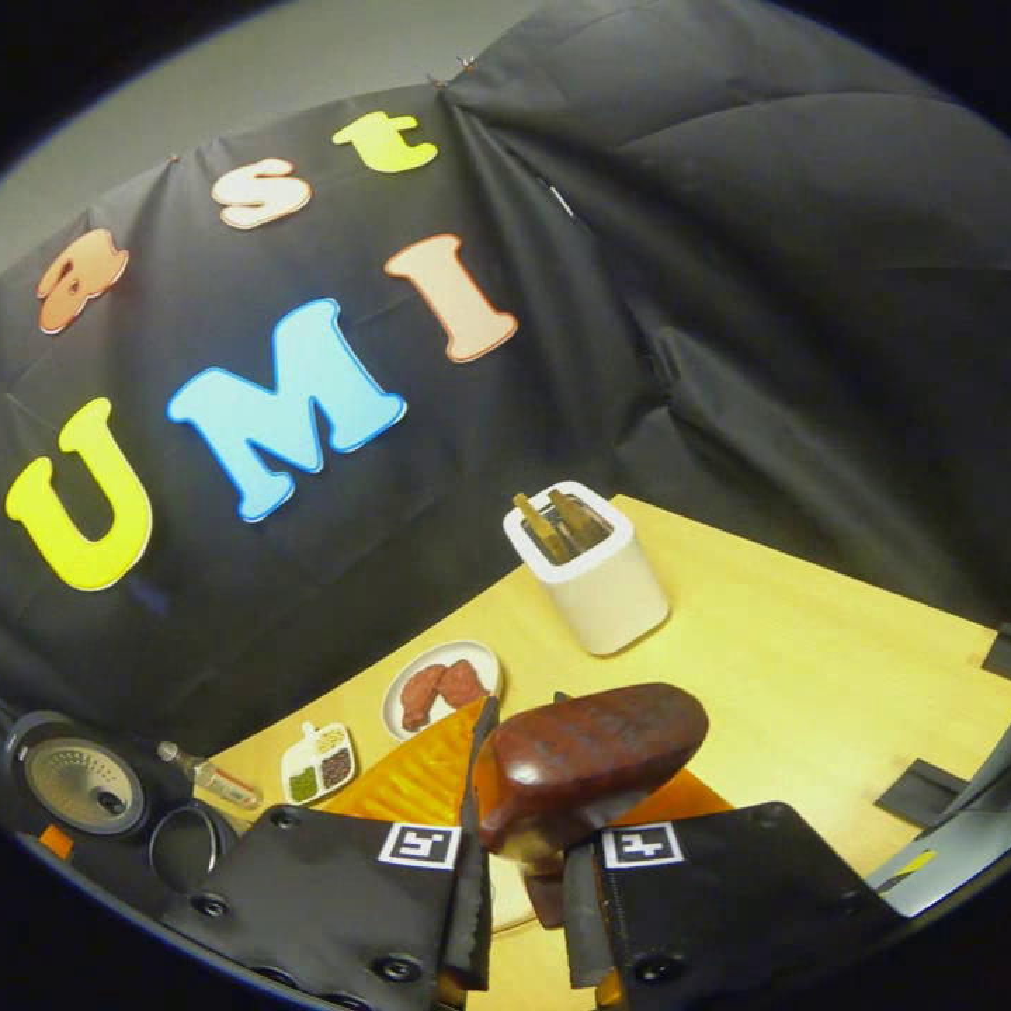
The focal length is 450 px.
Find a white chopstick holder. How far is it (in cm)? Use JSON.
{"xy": [591, 575], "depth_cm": 46.3}
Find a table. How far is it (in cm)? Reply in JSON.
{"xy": [820, 660], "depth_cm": 36.7}
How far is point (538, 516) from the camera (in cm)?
50.7
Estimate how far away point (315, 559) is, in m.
0.729
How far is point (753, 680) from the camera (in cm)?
39.6
